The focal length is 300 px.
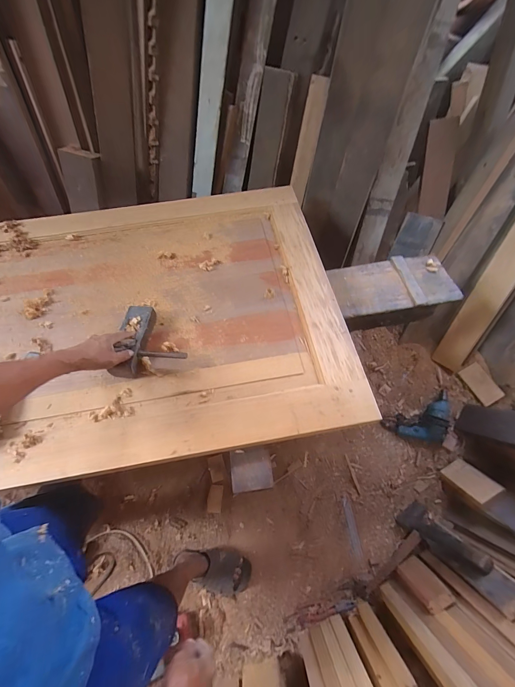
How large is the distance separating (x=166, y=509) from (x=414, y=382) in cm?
113.7

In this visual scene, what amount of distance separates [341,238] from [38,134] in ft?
3.641

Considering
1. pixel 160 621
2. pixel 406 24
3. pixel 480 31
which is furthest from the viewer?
pixel 480 31

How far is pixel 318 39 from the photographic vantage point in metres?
0.922

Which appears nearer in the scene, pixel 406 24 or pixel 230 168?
pixel 406 24

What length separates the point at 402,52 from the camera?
2.830 ft

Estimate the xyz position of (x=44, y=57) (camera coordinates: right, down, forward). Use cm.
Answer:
(-57.8, -77.7, 81.9)

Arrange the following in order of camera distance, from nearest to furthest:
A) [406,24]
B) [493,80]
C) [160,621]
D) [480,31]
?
[160,621] → [406,24] → [493,80] → [480,31]

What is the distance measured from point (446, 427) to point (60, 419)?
1280mm

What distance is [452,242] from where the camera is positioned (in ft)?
3.780

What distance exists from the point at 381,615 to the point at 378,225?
1339 millimetres

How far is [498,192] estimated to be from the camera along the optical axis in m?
1.046

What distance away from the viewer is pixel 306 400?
2.188 feet

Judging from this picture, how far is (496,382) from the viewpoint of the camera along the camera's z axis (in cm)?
123.4

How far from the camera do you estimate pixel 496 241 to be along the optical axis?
3.592 feet

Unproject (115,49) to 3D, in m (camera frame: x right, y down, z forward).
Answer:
(-0.344, -0.712, 0.733)

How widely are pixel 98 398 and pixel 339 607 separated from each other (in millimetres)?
1012

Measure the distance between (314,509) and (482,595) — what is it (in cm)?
52.2

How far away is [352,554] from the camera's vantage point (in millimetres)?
1059

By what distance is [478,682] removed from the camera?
63.8 centimetres

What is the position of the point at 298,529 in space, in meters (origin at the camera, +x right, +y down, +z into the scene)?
(0.153, 0.691, 1.121)

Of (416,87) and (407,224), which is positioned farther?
(407,224)

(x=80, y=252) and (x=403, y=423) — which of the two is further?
(x=403, y=423)
